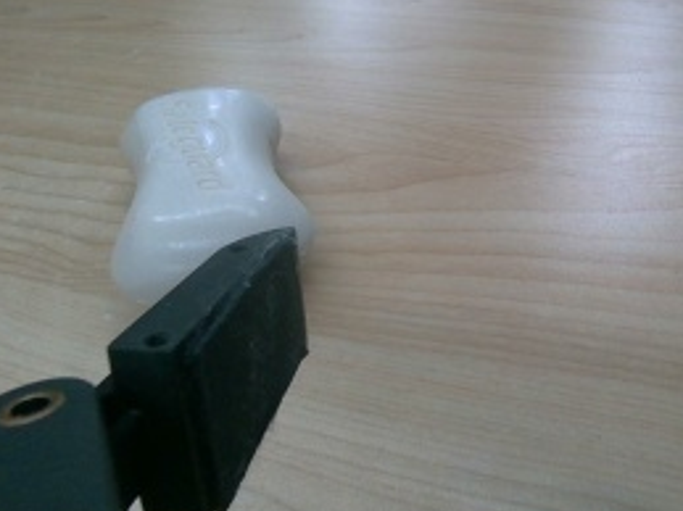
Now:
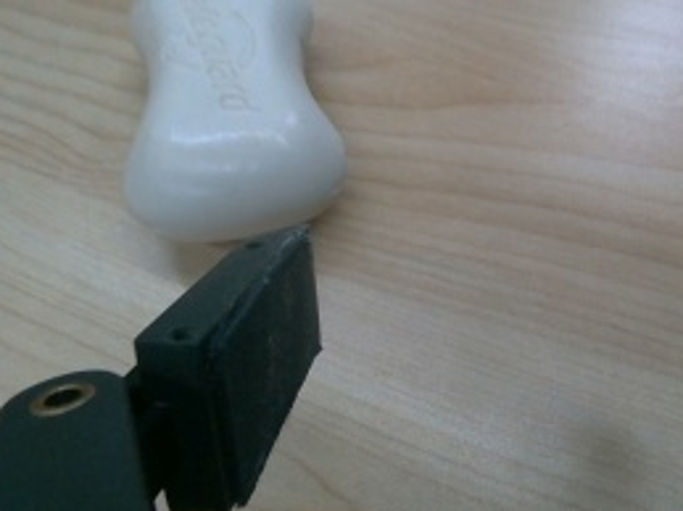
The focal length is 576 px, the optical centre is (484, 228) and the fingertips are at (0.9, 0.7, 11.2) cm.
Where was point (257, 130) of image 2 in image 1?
[231, 204]
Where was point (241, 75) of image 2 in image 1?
[216, 163]
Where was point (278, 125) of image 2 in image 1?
[250, 200]
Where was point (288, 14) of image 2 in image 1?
[258, 118]
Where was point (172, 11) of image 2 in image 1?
[157, 125]
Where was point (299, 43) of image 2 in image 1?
[268, 141]
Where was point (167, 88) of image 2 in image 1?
[151, 181]
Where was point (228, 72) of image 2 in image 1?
[204, 163]
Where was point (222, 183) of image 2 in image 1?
[200, 253]
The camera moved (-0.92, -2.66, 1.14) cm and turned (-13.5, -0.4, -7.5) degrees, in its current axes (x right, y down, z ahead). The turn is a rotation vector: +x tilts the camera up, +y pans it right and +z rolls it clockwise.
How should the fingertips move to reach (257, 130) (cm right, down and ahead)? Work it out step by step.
In image 1: (231, 204)
Lens distortion: small
With the camera's turn undone = (231, 204) rotated by (13.5, 0.4, 7.5) degrees = (239, 30)
Parallax in y = 30 − 130 = -100 px
Pixels from centre = 30 − 228 = -198 px
Depth = (focal length × move down − pixels from centre × move ahead) ÷ parallax = (576 × (-2.66) − (-198) × 1.14) ÷ (-100) = (-1532.16 − (-225.72)) ÷ (-100) = -1306.44 ÷ (-100) = 13.1 cm
Right of the camera = (x − centre x) × depth ÷ focal length = (257 − 484) × 13.1 ÷ 576 = -5.2 cm
Down from the camera = (y − centre y) × depth ÷ focal length = (130 − 228) × 13.1 ÷ 576 = -2.2 cm
Offset = (right, down, depth) − fingertips = (-5.2, -2.2, 13.1) − (0.9, 0.7, 11.2) = (-6.1, -2.9, 1.9) cm
Between the fingers? no
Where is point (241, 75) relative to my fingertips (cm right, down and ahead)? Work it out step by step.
In image 1: (216, 163)
Lens distortion: small
With the camera's turn undone = (216, 163) rotated by (13.5, 0.4, 7.5) degrees = (224, -18)
Parallax in y = -18 − 75 = -93 px
Pixels from centre = -18 − 228 = -246 px
Depth = (focal length × move down − pixels from centre × move ahead) ÷ parallax = (576 × (-2.66) − (-246) × 1.14) ÷ (-93) = (-1532.16 − (-280.44)) ÷ (-93) = -1251.72 ÷ (-93) = 13.5 cm
Right of the camera = (x − centre x) × depth ÷ focal length = (241 − 484) × 13.5 ÷ 576 = -5.7 cm
Down from the camera = (y − centre y) × depth ÷ focal length = (75 − 228) × 13.5 ÷ 576 = -3.6 cm
Offset = (right, down, depth) − fingertips = (-5.7, -3.6, 13.5) − (0.9, 0.7, 11.2) = (-6.6, -4.3, 2.3) cm
Between the fingers? no
